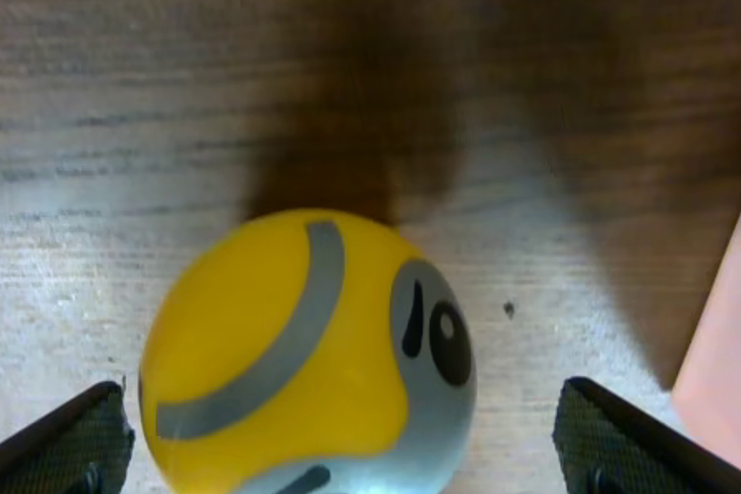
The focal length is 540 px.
The sideways and vertical offset from the gripper's axis to the eye at (448, 334) is 0.6 inches to the right and 0.8 inches up.
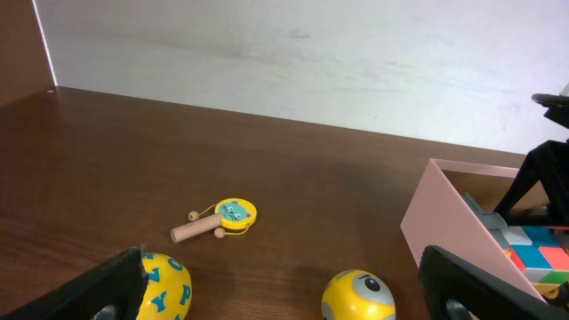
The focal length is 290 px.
The sideways and vertical offset from the gripper's axis to the yellow one-eyed egg at (356, 297) is 2.1 inches to the right and 4.5 inches down.
